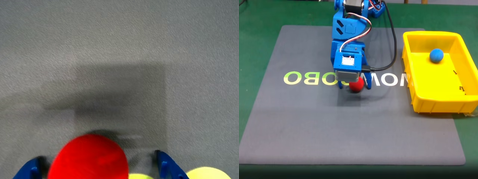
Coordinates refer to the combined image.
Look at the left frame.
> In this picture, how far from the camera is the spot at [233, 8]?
12.2cm
